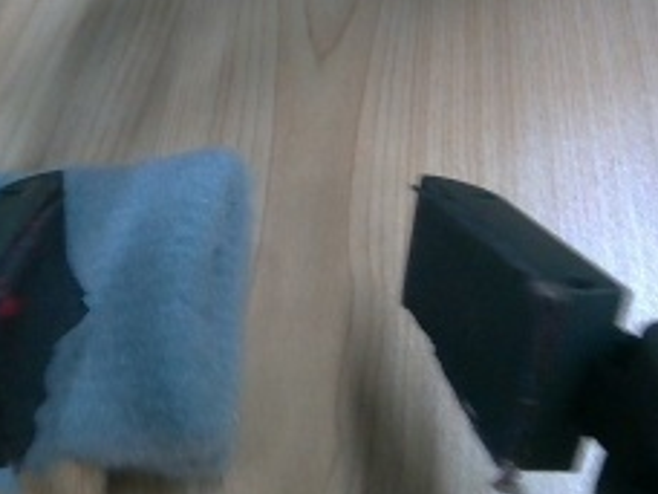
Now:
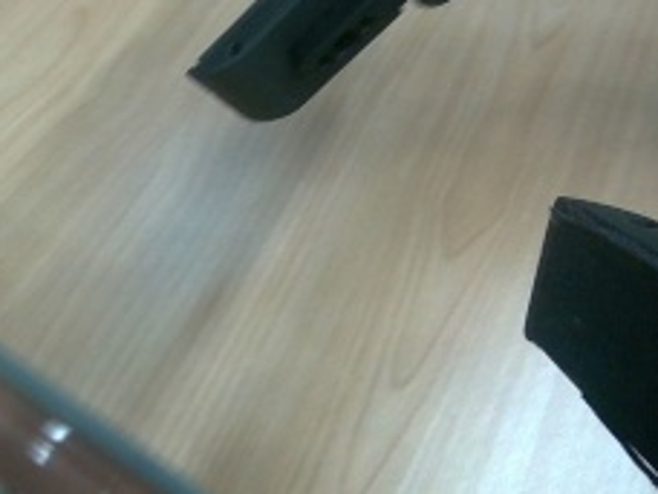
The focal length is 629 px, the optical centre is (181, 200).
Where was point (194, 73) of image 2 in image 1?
moved
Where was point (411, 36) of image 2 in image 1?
[118, 112]
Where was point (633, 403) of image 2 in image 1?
on the gripper
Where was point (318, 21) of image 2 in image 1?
moved
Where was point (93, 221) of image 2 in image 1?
out of view
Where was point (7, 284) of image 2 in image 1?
out of view
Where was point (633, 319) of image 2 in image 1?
on the gripper
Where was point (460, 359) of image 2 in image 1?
out of view
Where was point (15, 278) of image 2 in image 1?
out of view
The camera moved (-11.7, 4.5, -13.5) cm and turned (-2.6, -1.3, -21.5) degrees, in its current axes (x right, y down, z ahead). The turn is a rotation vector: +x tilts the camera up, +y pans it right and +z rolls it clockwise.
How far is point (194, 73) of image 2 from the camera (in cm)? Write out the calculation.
In image 1: it moved, so can't triangulate
Estimated depth: about 13.0 cm
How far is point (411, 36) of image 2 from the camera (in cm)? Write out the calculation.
In image 1: (118, 112)
Lens distortion: small
Without the rotation = (118, 112) rotated by (2.6, 1.3, 21.5) degrees = (174, 69)
Shift in x = 174 - 411 = -237 px
Pixels from centre = 174 - 181 = -7 px
Depth = (focal length * move right - pixels from centre * move ahead) / shift = (629 * (-11.7) - (-7) * (-13.5)) / (-237) = (-7359.3 - 94.5) / (-237) = -7453.8 / (-237) = 31.5 cm
